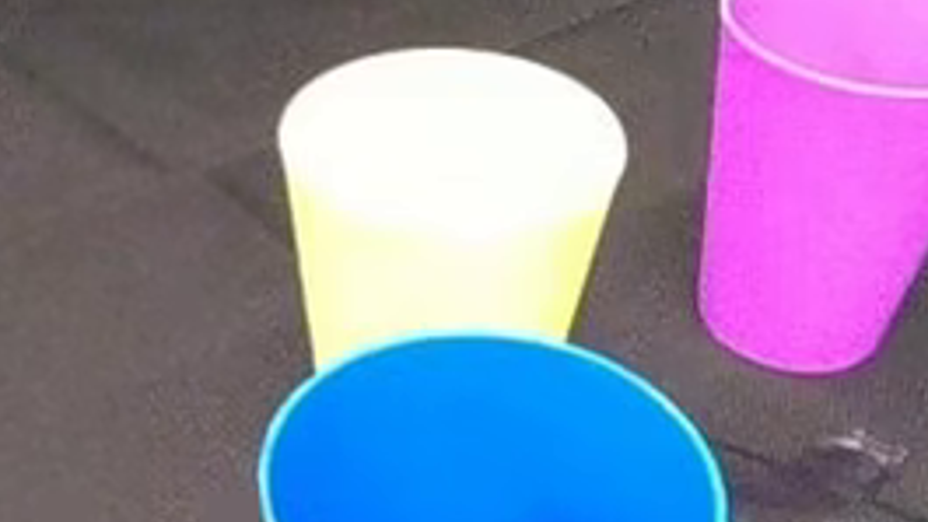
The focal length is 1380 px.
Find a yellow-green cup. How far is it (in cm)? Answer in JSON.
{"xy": [449, 173], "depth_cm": 28.0}
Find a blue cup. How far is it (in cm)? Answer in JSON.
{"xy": [495, 513], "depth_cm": 23.0}
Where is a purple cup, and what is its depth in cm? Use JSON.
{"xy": [894, 57], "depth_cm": 31.8}
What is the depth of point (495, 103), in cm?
27.5
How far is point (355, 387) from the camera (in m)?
0.211
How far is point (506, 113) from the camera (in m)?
0.274
